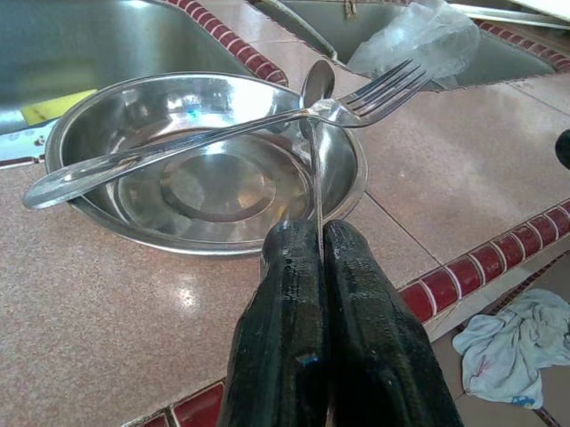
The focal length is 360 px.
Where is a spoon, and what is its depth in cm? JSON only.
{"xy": [317, 82], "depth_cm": 18.4}
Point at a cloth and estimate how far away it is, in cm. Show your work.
Pixel: (512, 342)
Edges: (510, 303), (510, 403)
Span in the image = 403 - 303 = 100 px
Real span ≈ 27.1 cm
Depth = focal length × real span / span in the image = 360 × 27.1 / 100 = 97.6 cm
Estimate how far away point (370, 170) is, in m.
0.23
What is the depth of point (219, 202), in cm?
19.8
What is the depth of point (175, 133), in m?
0.21
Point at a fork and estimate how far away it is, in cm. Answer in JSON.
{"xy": [393, 84], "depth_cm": 18.9}
